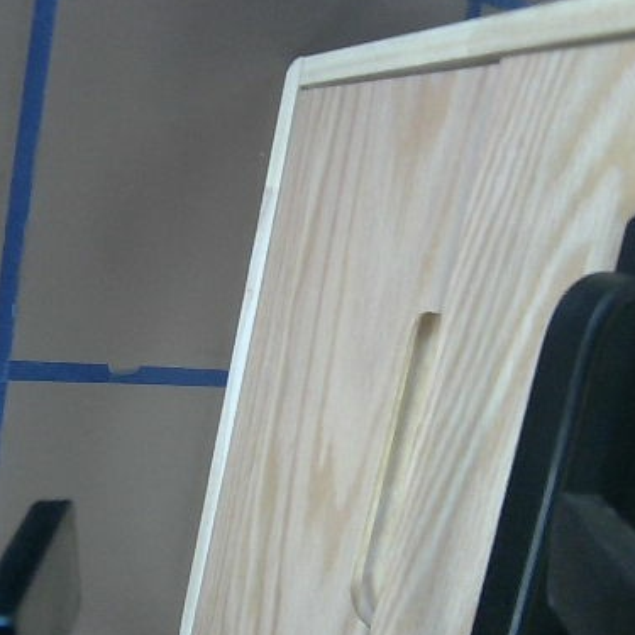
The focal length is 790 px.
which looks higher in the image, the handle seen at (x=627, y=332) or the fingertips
The handle seen at (x=627, y=332) is higher in the image.
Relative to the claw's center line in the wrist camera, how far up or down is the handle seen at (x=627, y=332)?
0.030 meters up.
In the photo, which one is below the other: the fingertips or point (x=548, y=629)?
Point (x=548, y=629) appears below the fingertips in the photo.
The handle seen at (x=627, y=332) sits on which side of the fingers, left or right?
Right!
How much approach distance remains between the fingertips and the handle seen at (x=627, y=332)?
0.045 meters more.
